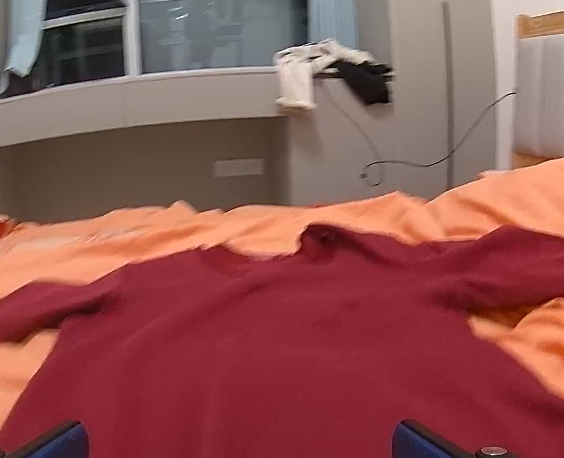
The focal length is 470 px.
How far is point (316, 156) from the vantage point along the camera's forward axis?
6.703 feet

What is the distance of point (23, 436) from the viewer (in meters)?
0.234

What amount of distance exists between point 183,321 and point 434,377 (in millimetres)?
238

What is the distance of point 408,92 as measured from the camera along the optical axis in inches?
80.79

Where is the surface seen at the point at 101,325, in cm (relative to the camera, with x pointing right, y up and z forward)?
(-18.2, -9.4, 44.4)

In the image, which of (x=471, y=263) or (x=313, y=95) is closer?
(x=471, y=263)

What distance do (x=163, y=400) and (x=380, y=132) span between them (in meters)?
1.928

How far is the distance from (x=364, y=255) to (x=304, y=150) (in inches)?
57.87

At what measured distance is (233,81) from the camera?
1932 mm

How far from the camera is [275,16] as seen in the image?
2723 mm

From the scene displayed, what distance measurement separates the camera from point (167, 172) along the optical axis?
2466 millimetres

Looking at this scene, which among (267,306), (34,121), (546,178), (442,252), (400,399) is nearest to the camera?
(400,399)

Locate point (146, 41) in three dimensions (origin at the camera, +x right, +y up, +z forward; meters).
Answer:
(-0.762, 1.138, 2.568)

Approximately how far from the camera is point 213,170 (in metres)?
2.510

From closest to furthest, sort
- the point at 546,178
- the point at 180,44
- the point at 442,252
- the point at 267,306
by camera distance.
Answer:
the point at 267,306
the point at 442,252
the point at 546,178
the point at 180,44

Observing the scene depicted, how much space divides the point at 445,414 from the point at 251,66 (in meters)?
2.741

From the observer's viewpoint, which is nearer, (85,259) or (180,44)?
(85,259)

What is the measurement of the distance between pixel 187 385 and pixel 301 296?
212mm

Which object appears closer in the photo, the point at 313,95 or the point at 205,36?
the point at 313,95

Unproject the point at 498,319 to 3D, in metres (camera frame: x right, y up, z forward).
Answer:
(0.242, -0.092, 0.481)

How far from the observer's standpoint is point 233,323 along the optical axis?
1.460ft

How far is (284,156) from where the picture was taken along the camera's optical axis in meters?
2.175

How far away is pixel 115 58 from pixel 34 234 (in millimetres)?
1637
